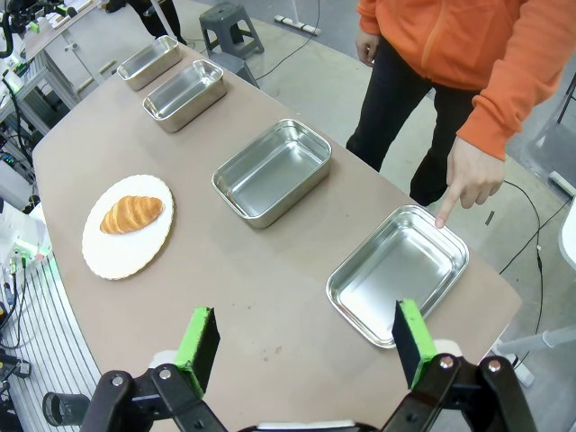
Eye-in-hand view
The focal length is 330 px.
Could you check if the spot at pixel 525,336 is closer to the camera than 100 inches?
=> yes
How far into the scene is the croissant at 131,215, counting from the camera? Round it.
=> 21 inches
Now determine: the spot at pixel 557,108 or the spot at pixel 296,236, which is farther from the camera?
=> the spot at pixel 557,108
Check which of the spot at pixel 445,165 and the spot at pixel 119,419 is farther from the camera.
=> the spot at pixel 445,165
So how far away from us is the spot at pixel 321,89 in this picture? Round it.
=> 77 inches
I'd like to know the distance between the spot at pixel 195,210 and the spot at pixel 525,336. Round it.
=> 55 inches
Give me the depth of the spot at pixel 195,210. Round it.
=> 23 inches
